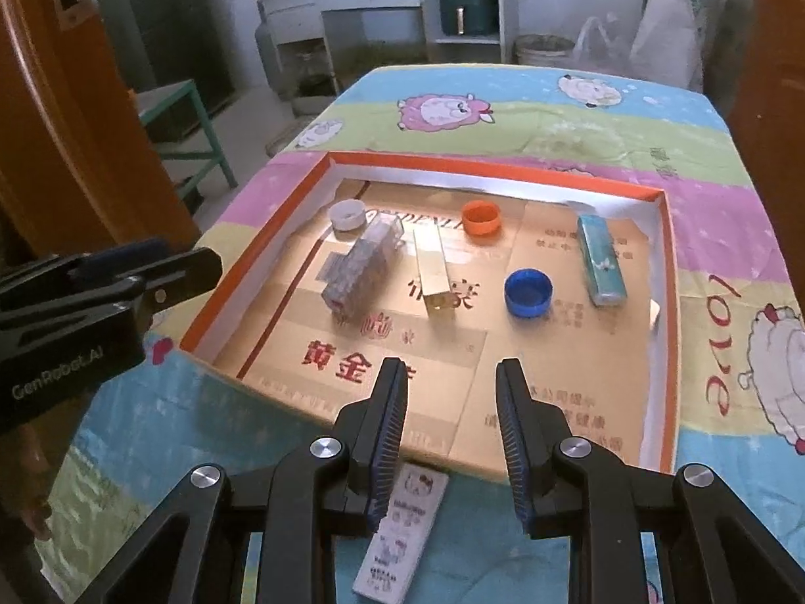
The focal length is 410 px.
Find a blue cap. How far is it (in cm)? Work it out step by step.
Pixel: (529, 290)
Edge pixels: (504, 293), (551, 293)
Size in pixels = 551 - 504 = 47 px
Real size ~ 3.0 cm
Distance from the camera = focal length * real size / size in pixels = 410 * 3.0 / 47 = 26.2 cm
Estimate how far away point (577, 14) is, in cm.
160.3
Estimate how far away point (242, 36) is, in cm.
213.9
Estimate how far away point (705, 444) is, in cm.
18.3
